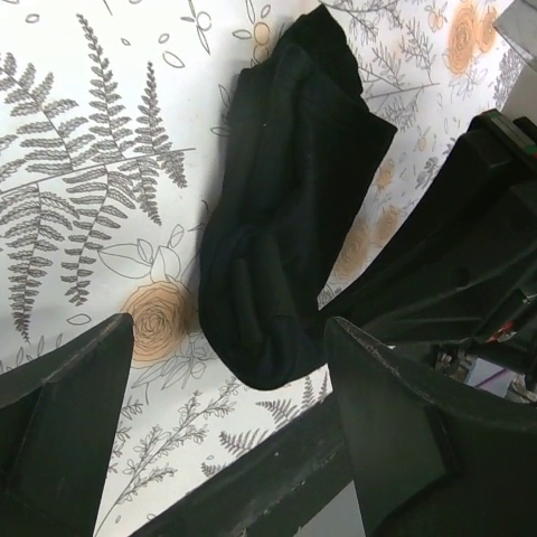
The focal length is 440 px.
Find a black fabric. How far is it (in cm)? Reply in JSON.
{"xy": [309, 145], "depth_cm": 19.8}
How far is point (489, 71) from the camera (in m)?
0.34
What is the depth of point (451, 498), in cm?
6.6
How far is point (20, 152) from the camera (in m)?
0.14
